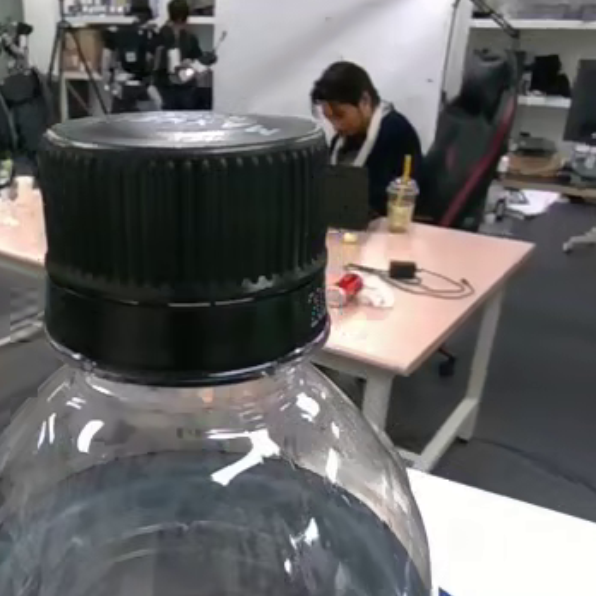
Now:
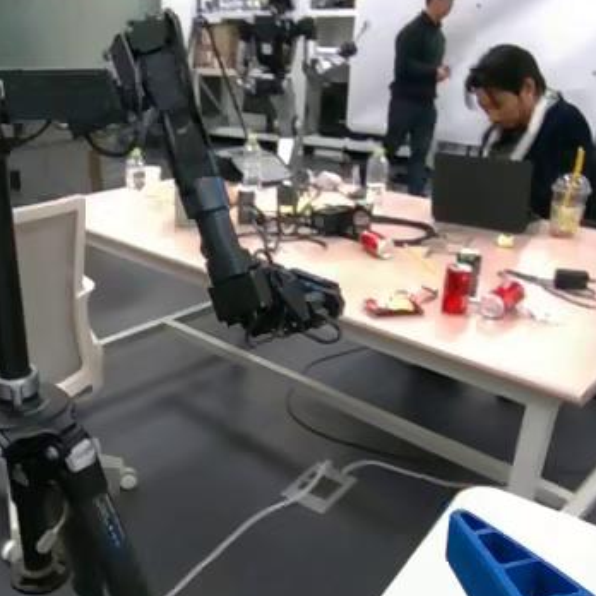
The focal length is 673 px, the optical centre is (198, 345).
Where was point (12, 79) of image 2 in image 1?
out of view
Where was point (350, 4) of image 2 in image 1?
[209, 12]
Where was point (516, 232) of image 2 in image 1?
[359, 229]
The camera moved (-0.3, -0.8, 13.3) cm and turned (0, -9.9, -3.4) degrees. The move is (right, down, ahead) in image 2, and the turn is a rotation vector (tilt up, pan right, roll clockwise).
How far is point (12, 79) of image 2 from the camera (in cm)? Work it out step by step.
In image 1: out of view, so can't triangulate
Depth by eye ≈ 51.0 cm
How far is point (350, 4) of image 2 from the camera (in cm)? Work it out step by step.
In image 1: (209, 12)
Lens distortion: small
With the camera's turn undone = (209, 12) rotated by (0, 9.9, 3.4) degrees = (347, 10)
Parallax in y = 10 - 4 = 6 px, too small to triangulate
Depth by eye ≈ 644.5 cm
